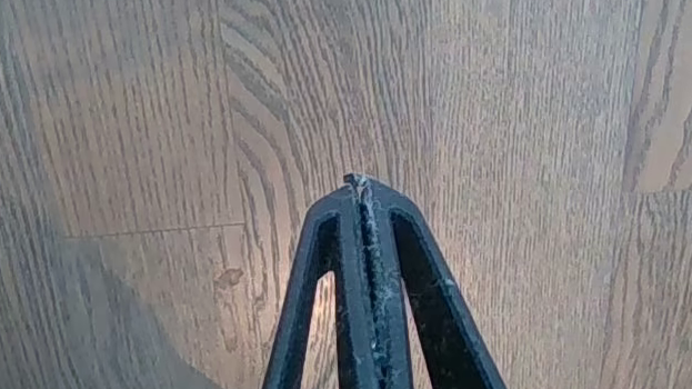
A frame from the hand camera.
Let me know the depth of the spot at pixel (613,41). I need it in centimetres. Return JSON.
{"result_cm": 44.2}
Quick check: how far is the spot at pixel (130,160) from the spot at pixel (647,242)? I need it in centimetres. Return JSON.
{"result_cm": 34.5}
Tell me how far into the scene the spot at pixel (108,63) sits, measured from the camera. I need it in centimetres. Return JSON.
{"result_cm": 43.3}
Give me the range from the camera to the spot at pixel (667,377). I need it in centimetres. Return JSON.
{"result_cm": 52.6}
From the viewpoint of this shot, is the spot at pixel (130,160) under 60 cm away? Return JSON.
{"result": true}
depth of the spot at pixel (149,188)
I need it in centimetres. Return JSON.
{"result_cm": 46.1}
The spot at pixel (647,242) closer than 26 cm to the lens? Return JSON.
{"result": false}
